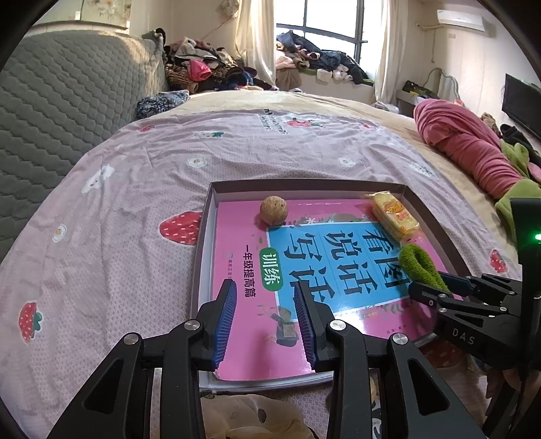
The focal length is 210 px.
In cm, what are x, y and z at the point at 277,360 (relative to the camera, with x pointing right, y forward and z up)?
(0.8, 14.1, -10.1)

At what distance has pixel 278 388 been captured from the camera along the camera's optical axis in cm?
11.1

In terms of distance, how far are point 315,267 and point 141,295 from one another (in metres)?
0.177

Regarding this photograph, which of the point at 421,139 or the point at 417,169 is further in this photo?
the point at 421,139

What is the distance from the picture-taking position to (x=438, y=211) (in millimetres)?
288

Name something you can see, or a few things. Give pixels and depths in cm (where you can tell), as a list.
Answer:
- pink strawberry-print bedspread [135, 202]: 26.1 cm
- rolled pink blanket [466, 148]
- box [203, 236]: 19.9 cm
- ring [417, 263]
- grey quilted headboard [67, 101]

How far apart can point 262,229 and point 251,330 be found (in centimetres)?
11.8

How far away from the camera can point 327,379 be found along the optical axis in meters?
0.112

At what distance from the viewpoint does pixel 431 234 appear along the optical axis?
235 millimetres

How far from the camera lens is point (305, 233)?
0.240 meters

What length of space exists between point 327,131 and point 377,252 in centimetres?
40.7

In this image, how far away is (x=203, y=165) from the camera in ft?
1.073

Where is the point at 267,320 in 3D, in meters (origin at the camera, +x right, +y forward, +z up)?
(0.000, 0.166, -0.076)

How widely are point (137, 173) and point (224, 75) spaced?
1.458 metres

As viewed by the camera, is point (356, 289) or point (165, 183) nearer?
point (356, 289)

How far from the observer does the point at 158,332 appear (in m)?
0.148

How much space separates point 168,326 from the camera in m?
0.153

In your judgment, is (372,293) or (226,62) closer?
(372,293)
